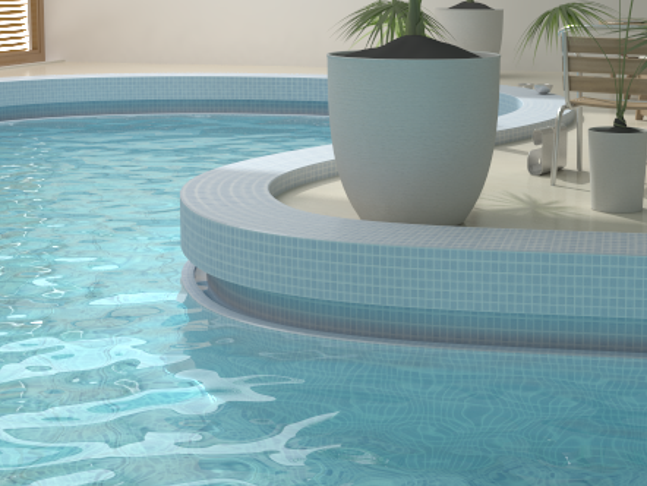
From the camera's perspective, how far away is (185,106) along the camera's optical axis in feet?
37.5

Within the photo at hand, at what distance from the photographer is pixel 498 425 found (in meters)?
3.51

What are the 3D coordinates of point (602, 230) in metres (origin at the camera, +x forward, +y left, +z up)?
(4.79, -1.04, 0.04)

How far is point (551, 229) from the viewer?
4827 mm

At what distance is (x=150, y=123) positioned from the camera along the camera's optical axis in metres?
10.7

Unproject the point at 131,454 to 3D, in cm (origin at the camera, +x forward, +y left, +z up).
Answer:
(337, 48, -52)

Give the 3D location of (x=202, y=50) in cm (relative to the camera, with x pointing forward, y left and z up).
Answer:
(1388, 128, 205)

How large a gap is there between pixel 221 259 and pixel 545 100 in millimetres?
4909

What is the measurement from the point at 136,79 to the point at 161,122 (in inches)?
27.1

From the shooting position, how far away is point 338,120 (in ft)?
15.7

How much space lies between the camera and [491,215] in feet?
16.7

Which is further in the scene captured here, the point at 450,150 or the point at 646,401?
the point at 450,150

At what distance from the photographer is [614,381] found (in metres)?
3.86

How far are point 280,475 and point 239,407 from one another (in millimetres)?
517

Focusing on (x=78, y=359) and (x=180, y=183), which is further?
(x=180, y=183)

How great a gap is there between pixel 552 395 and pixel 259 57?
10.4 meters

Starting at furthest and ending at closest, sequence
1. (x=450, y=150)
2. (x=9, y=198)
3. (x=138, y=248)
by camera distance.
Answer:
(x=9, y=198), (x=138, y=248), (x=450, y=150)

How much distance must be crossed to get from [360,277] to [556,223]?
105cm

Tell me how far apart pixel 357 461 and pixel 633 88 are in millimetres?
2989

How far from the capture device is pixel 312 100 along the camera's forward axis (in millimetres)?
11159

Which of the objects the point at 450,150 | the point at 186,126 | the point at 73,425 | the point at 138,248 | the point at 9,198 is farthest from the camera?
the point at 186,126

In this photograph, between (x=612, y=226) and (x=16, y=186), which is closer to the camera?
(x=612, y=226)

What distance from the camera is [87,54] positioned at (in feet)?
46.8
